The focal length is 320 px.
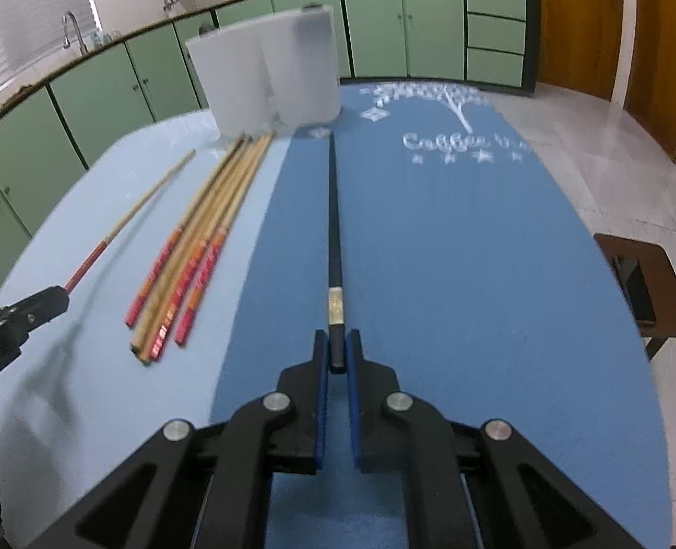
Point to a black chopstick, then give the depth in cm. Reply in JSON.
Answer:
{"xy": [334, 213], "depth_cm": 19.2}

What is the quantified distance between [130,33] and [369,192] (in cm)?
183.8

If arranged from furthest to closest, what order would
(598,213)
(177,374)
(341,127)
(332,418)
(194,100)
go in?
(194,100)
(598,213)
(341,127)
(177,374)
(332,418)

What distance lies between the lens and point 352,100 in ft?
1.125

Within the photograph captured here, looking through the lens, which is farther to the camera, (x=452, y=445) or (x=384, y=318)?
(x=384, y=318)

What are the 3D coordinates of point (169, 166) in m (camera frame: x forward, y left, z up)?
(0.306, 0.188, 0.119)

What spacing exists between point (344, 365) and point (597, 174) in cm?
153.3

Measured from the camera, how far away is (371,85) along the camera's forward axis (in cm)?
37.4

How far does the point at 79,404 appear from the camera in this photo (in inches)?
5.34

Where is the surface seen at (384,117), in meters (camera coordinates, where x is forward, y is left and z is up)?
(0.301, -0.049, 0.162)

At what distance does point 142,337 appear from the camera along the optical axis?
15.4cm

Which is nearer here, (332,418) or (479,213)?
(332,418)

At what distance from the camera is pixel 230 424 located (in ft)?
0.227

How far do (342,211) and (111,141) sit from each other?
163.9cm

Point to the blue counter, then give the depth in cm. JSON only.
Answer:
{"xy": [492, 260], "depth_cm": 16.7}

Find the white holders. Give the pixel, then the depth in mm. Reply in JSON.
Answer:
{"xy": [268, 72], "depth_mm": 270}

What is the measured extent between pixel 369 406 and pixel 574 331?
0.408 feet

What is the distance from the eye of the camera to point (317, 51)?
0.248 meters

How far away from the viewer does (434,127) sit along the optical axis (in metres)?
0.276

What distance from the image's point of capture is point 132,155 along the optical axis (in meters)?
0.358
